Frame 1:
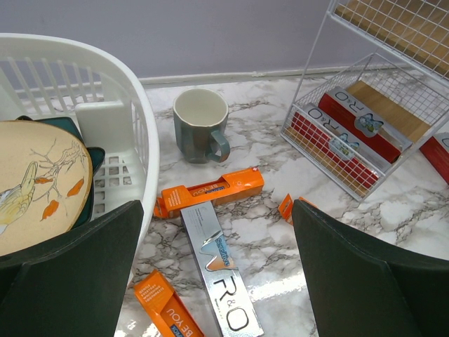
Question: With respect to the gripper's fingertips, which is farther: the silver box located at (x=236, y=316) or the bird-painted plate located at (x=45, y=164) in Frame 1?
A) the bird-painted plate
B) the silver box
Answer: A

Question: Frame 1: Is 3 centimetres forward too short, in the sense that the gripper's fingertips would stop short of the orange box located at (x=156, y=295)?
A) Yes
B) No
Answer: B

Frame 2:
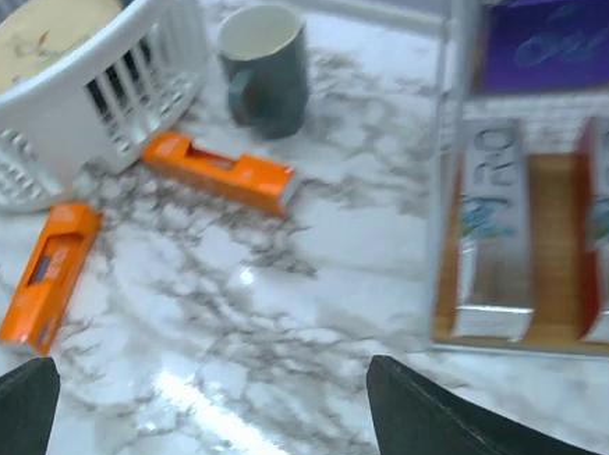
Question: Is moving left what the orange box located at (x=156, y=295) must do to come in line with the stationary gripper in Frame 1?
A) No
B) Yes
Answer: A

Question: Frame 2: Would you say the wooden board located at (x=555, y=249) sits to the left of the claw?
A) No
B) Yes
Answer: A

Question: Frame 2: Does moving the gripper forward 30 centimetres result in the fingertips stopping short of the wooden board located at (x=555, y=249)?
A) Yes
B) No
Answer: B

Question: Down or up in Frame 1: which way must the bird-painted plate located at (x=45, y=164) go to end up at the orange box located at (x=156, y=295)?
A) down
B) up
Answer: A

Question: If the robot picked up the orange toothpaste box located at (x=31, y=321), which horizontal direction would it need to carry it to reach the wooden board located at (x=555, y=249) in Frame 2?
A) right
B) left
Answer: A

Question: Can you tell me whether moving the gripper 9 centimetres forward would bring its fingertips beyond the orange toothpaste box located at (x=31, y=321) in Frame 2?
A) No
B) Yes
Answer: A

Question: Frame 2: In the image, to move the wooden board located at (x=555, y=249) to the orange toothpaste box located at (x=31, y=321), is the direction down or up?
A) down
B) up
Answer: A

